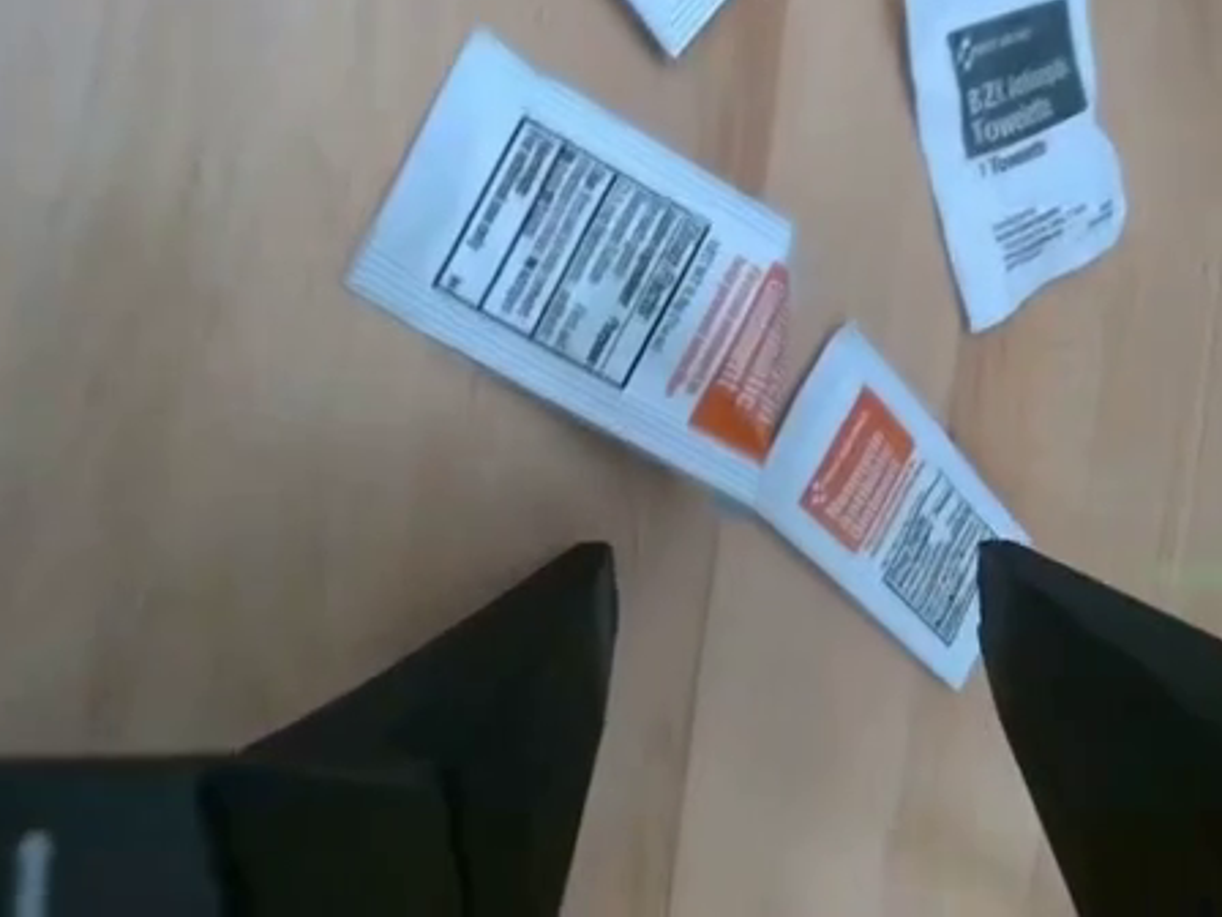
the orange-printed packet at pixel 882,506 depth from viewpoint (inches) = 5
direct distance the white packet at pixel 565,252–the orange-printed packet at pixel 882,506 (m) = 0.06
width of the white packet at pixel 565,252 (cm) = 3
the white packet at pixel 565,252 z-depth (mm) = 103
